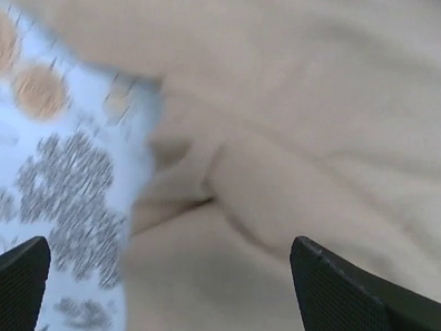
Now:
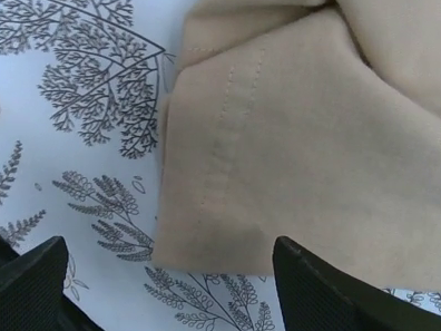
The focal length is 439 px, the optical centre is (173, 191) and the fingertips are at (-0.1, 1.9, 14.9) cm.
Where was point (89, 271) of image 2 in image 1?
out of view
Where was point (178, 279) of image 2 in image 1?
out of view
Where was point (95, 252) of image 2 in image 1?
out of view
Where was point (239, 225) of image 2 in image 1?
out of view
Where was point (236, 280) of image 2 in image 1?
out of view
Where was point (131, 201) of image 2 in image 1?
[107, 318]
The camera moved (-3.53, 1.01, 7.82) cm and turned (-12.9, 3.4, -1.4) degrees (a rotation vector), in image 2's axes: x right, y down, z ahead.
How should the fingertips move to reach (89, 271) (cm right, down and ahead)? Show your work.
Same point in image 1: out of view, so can't triangulate
Depth ~ 17.7 cm
Right of the camera = (x - centre x) * depth / focal length = (89 - 173) * 17.7 / 439 = -3.4 cm
Down from the camera = (y - centre y) * depth / focal length = (271 - 191) * 17.7 / 439 = 3.2 cm
Offset = (right, down, depth) - fingertips = (-3.4, 3.2, 17.7) - (-0.1, 1.9, 14.9) = (-3.3, 1.3, 2.8) cm
Between the fingers? no
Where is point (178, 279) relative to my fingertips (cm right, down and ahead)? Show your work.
Same point in image 1: out of view, so can't triangulate
Depth ~ 17.3 cm
Right of the camera = (x - centre x) * depth / focal length = (178 - 173) * 17.3 / 439 = 0.2 cm
Down from the camera = (y - centre y) * depth / focal length = (279 - 191) * 17.3 / 439 = 3.5 cm
Offset = (right, down, depth) - fingertips = (0.2, 3.5, 17.3) - (-0.1, 1.9, 14.9) = (0.3, 1.6, 2.4) cm
Between the fingers? no
